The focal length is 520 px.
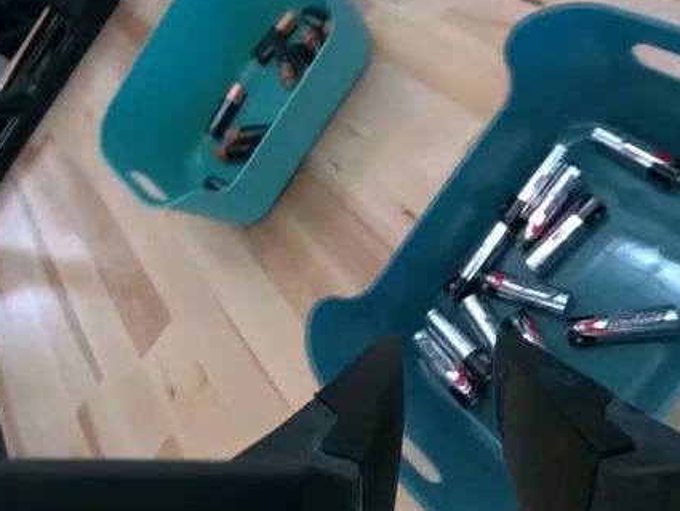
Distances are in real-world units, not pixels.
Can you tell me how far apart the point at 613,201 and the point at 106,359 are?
42.3cm

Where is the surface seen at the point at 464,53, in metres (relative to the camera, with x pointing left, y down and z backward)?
(-0.083, -0.133, -0.339)

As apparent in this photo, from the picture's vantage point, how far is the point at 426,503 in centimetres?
19.2

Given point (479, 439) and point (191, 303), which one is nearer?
point (479, 439)

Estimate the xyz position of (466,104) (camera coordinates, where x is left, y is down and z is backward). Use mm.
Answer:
(-81, -95, -327)

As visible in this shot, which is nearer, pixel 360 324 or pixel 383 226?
pixel 360 324

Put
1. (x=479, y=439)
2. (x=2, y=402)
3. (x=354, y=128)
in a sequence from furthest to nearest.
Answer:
(x=2, y=402) → (x=354, y=128) → (x=479, y=439)

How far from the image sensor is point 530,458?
0.079 metres

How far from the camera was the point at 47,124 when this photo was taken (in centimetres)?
68.2

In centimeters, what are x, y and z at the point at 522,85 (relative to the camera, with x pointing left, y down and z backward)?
(-8.9, -8.2, -24.6)

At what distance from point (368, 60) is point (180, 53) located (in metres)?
0.155

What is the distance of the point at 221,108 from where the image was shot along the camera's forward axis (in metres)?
0.452

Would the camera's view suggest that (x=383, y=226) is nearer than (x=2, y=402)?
Yes

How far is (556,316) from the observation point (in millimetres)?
252

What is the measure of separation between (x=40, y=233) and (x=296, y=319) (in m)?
0.398

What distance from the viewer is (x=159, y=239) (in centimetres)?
47.7

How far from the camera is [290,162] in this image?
1.249 ft

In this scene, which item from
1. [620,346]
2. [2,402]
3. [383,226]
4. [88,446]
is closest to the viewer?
[620,346]

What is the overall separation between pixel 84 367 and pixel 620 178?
46.3 cm

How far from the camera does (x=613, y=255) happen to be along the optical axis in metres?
0.245

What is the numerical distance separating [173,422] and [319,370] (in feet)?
0.703

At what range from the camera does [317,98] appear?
0.363 metres

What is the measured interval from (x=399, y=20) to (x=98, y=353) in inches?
14.90
